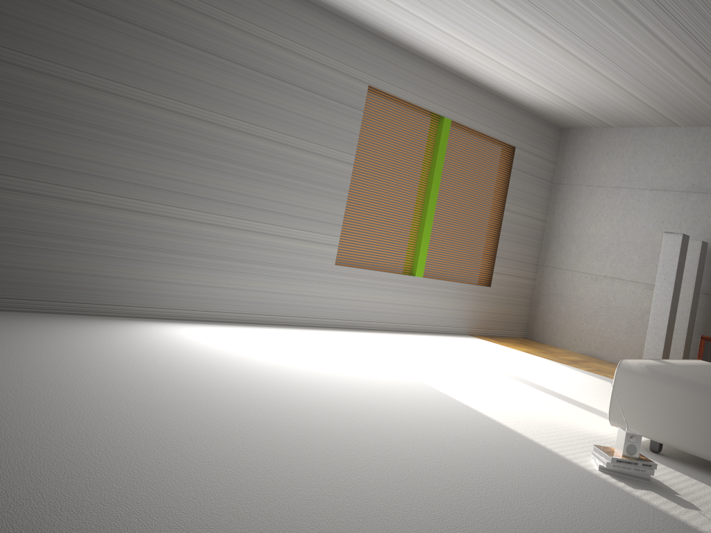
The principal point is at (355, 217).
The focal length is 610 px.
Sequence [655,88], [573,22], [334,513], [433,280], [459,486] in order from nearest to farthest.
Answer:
1. [334,513]
2. [459,486]
3. [573,22]
4. [655,88]
5. [433,280]

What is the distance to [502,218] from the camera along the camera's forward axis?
8685 millimetres

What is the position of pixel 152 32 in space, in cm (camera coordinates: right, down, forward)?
(-163, -148, 491)

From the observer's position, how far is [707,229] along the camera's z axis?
7428 mm

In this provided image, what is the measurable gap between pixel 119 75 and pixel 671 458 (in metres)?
4.70

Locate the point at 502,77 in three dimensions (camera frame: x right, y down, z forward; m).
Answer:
(1.72, -1.64, 7.17)

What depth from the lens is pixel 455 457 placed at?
3.06 m

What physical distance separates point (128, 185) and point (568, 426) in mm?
3726

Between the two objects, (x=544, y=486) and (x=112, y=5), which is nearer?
(x=544, y=486)

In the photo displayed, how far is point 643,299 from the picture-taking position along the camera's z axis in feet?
25.7

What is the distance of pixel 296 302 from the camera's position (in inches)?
241

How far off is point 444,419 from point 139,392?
1.77m

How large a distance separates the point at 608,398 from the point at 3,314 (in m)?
4.91

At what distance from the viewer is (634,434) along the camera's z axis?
3282 millimetres

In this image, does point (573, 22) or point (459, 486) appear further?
point (573, 22)

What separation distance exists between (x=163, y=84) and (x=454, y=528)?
4.04 m

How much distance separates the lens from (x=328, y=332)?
614cm

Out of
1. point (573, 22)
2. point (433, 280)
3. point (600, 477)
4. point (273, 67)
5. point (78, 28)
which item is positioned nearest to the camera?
point (600, 477)

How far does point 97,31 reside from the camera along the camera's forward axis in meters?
4.64

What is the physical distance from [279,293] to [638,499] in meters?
3.75

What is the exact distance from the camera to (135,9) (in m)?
4.81

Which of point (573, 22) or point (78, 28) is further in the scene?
point (573, 22)

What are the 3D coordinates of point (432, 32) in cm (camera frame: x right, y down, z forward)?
(78, -185, 615)
